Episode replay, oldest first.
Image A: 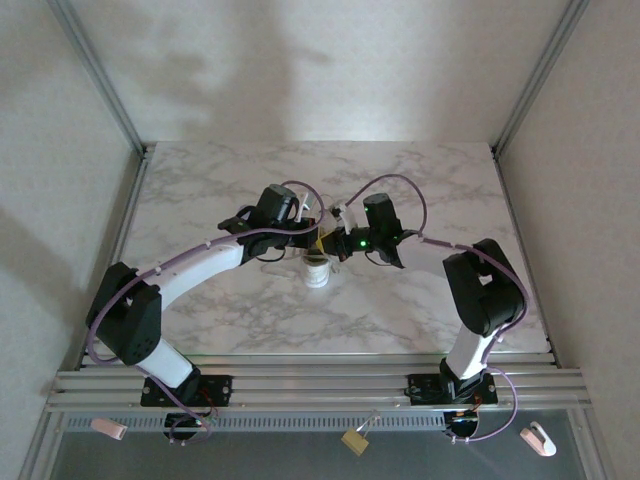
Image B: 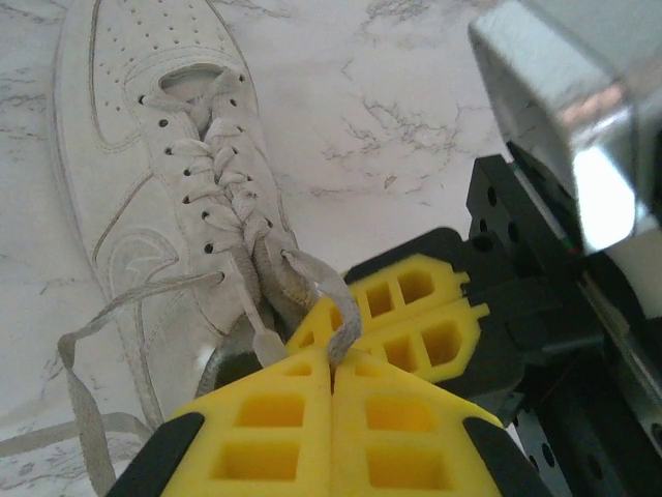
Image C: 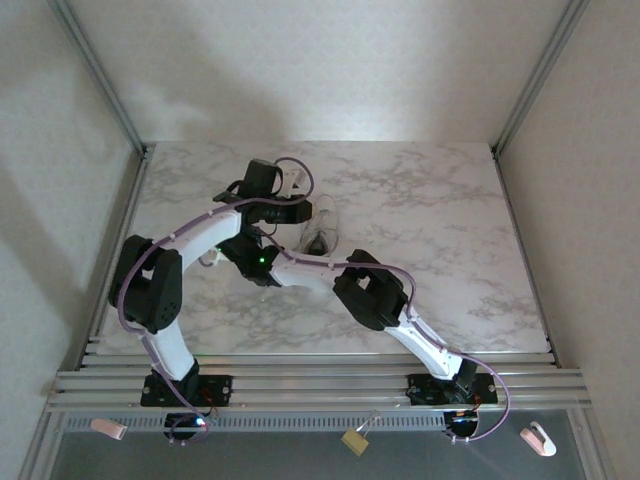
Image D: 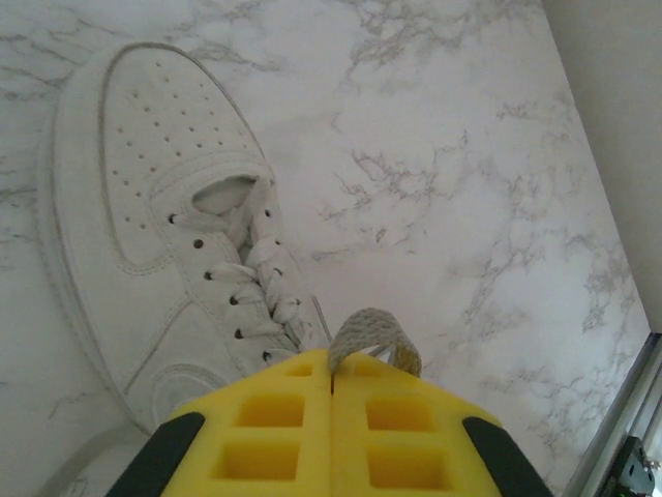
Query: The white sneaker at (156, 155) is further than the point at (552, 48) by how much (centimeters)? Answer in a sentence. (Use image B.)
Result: The white sneaker at (156, 155) is farther by 9.8 cm.
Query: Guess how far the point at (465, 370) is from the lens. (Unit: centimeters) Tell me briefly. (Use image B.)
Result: Depth: 9.7 cm.
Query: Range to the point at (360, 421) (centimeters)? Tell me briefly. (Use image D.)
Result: Roughly 6.3 cm from the viewpoint.
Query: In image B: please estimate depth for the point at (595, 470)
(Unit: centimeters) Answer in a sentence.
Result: I'd say 10.0 cm.
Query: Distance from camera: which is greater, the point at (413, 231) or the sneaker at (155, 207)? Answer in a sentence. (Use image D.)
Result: It would be the point at (413, 231).
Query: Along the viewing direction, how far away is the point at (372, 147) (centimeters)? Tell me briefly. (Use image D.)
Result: Roughly 30.8 cm from the viewpoint.
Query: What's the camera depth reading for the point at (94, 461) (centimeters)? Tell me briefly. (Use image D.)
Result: Estimated at 18.0 cm.
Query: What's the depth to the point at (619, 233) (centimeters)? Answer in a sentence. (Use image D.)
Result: It's roughly 59.8 cm from the lens.
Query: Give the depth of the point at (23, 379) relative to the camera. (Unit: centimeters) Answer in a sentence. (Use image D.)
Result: It's 17.0 cm away.
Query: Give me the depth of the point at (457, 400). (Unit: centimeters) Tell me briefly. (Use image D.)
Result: Approximately 7.0 cm.
